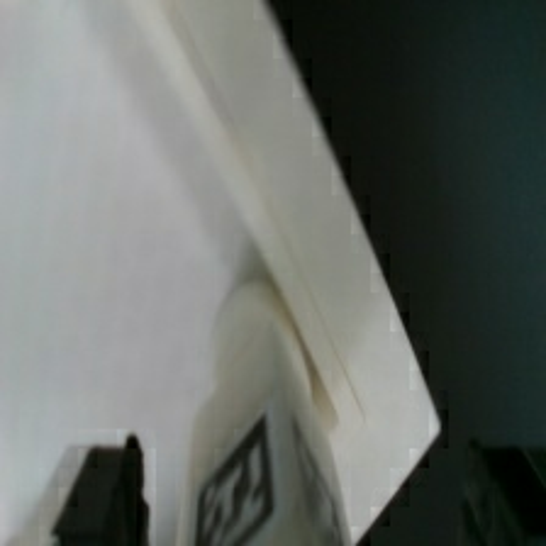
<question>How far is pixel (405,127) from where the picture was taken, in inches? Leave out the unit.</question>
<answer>5.7</answer>
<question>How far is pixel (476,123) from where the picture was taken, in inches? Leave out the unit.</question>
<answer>5.8</answer>
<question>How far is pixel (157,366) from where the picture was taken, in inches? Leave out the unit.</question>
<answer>5.8</answer>
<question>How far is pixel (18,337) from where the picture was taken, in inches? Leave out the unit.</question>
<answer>5.4</answer>
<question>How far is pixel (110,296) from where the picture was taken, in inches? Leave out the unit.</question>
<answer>5.5</answer>
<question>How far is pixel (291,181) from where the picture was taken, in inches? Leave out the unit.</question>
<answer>4.5</answer>
